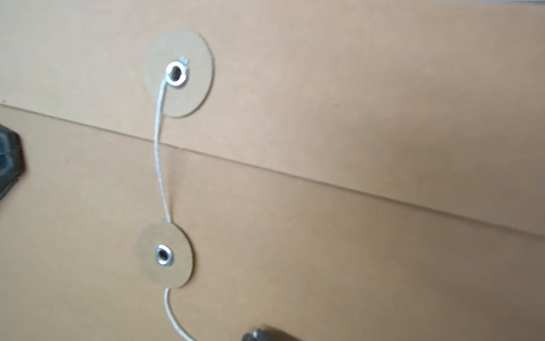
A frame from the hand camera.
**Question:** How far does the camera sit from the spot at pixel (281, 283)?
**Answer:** approx. 0.085 m

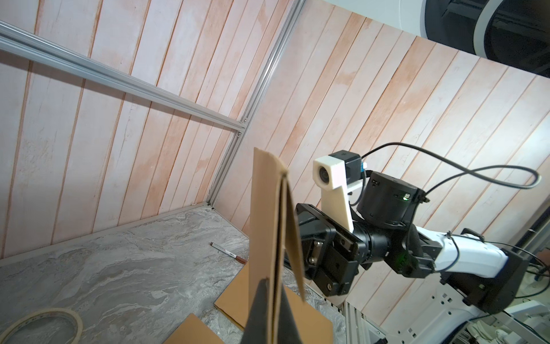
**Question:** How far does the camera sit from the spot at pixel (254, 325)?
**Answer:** approx. 0.065 m

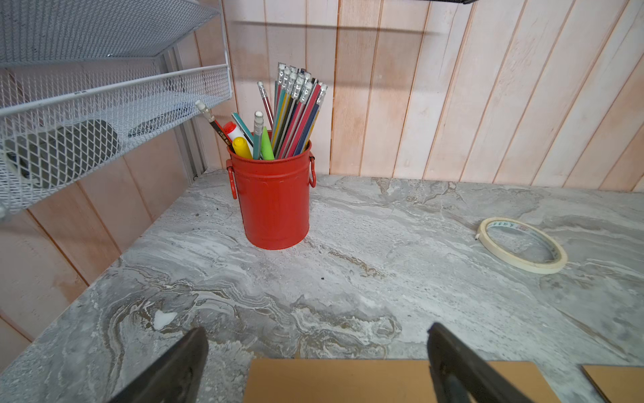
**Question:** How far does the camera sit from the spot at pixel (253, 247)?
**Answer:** approx. 0.290 m

